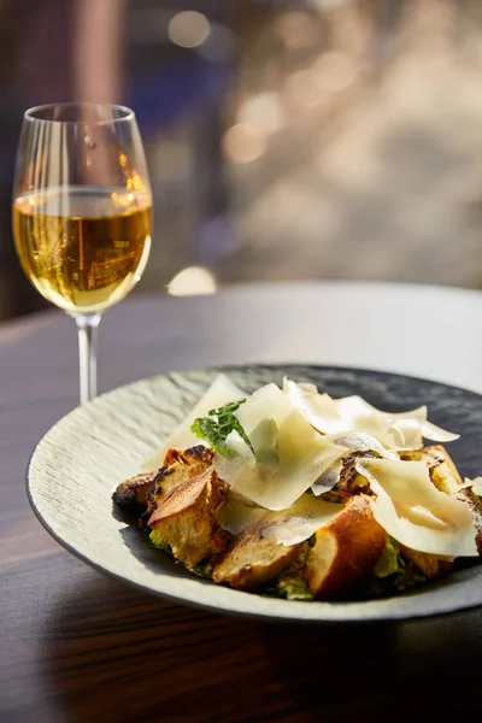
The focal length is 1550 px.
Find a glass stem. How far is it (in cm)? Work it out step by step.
Pixel: (88, 354)
Edge pixels: (87, 313), (88, 400)
Size in pixels = √((88 − 87)² + (400 − 313)²) = 87 px
Physical size ≈ 4.9 cm
Distance = focal length × physical size ÷ size in pixels = 1550 × 4.9 ÷ 87 = 87.3 cm
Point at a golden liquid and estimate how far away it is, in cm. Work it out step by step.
Pixel: (82, 244)
Edge pixels: (15, 240), (150, 248)
Size in pixels = √((150 − 15)² + (248 − 240)²) = 135 px
Physical size ≈ 7.3 cm
Distance = focal length × physical size ÷ size in pixels = 1550 × 7.3 ÷ 135 = 83.8 cm
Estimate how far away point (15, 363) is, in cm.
97.5
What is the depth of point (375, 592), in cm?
68.0
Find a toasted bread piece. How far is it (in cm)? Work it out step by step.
Pixel: (192, 518)
Edge pixels: (183, 563), (203, 472)
Size in pixels = √((203 − 183)² + (563 − 472)²) = 93 px
Physical size ≈ 4.1 cm
Distance = focal length × physical size ÷ size in pixels = 1550 × 4.1 ÷ 93 = 68.3 cm
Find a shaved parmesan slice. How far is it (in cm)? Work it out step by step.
Pixel: (364, 418)
Edge pixels: (284, 393), (458, 438)
Size in pixels = √((458 − 284)² + (438 − 393)²) = 180 px
Physical size ≈ 8.9 cm
Distance = focal length × physical size ÷ size in pixels = 1550 × 8.9 ÷ 180 = 76.6 cm
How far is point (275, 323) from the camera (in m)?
1.040
